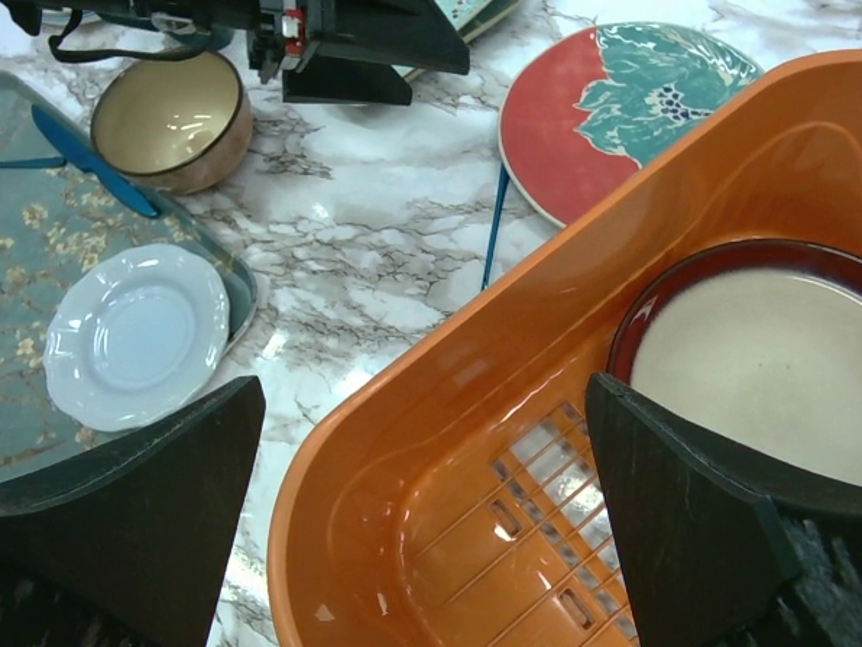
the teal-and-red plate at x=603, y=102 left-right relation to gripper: right
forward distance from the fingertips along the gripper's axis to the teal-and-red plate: 13.9in
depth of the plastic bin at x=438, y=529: 13.8in
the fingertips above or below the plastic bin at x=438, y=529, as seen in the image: above
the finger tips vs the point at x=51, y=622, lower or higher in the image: higher
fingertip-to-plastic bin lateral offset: 0.1in right
